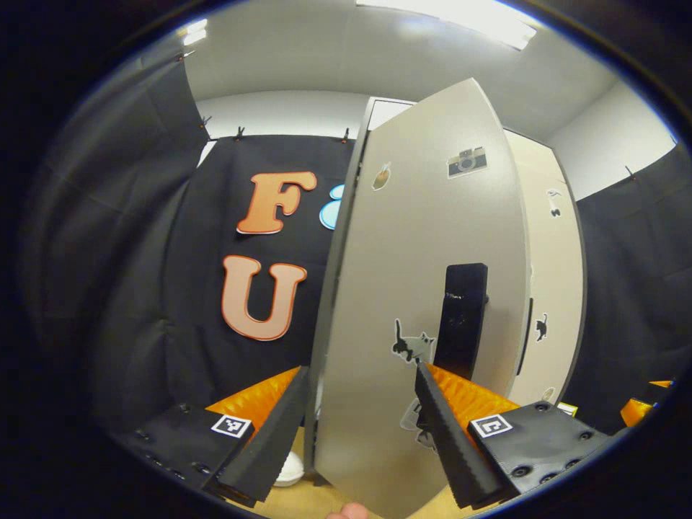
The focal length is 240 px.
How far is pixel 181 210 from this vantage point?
0.73 meters

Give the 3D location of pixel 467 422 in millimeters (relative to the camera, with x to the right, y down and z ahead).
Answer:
(54, 85, 69)

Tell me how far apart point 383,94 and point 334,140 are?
1127 mm

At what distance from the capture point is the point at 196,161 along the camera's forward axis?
32.65 inches

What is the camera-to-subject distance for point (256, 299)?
2.494 feet

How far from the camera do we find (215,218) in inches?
32.42

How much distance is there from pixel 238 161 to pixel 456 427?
3.934 feet

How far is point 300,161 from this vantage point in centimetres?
91.5

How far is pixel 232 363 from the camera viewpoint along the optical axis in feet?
2.35

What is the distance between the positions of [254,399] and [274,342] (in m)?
0.71

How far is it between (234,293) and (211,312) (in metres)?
0.14

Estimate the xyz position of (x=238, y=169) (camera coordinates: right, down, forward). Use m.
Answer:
(-0.501, -0.471, 0.910)

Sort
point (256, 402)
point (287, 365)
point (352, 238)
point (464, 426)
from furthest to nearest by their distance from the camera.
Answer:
point (287, 365) > point (352, 238) > point (256, 402) > point (464, 426)

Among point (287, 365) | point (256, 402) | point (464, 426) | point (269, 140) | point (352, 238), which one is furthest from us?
point (269, 140)

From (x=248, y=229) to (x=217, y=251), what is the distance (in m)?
0.16

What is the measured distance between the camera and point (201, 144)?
859mm

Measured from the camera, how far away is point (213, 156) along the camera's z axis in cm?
89.3

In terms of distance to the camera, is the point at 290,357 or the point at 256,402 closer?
the point at 256,402

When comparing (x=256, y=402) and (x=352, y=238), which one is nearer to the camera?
(x=256, y=402)

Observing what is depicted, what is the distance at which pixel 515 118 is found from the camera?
1195 mm

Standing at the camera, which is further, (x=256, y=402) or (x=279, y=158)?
(x=279, y=158)

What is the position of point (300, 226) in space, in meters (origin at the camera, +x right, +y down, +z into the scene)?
(-0.168, -0.135, 0.821)

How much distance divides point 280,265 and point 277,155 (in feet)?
1.96
